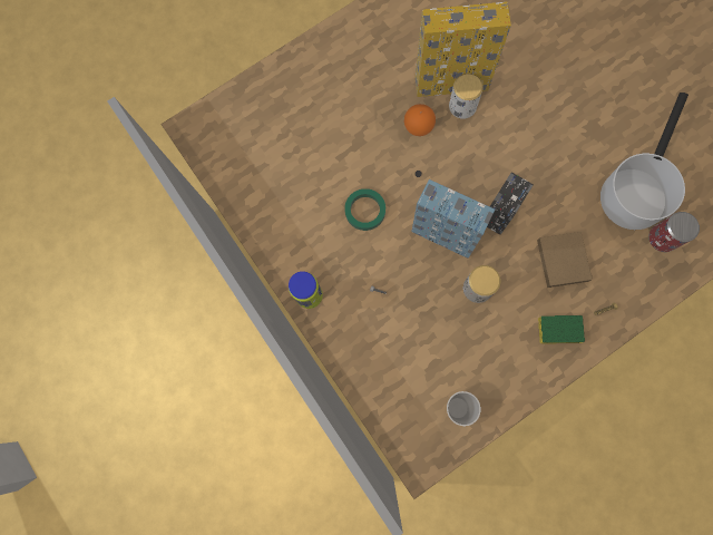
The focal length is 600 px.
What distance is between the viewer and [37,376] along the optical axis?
223.6 centimetres

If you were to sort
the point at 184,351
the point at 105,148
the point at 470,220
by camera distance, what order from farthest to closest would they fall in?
the point at 105,148 → the point at 184,351 → the point at 470,220

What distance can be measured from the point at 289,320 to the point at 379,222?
0.83 metres

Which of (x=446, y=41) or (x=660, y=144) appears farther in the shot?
(x=660, y=144)

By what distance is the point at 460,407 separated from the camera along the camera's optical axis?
1.45 meters

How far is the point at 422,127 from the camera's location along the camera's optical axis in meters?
1.55

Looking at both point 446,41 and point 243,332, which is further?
point 243,332

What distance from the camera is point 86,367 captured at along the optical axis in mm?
2237

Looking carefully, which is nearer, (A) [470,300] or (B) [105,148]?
(A) [470,300]

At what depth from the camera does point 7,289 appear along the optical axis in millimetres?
2312

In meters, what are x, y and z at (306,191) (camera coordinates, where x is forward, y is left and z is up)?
(1.591, 0.130, 0.201)

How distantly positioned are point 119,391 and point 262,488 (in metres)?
0.63

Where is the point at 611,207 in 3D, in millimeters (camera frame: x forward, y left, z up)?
(1505, -634, 148)

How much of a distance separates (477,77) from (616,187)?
458mm

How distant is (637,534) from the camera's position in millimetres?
2044

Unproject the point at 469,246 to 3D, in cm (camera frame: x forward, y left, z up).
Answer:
(143.9, -26.9, 4.9)

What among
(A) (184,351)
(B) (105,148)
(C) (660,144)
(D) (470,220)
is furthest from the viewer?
(B) (105,148)

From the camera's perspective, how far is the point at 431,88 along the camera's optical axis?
159.7 centimetres

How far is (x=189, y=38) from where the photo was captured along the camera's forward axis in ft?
8.25

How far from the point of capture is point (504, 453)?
6.943 ft

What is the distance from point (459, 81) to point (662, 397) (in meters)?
1.38

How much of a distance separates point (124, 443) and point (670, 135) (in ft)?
6.53

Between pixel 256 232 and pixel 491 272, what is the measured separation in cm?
60.6
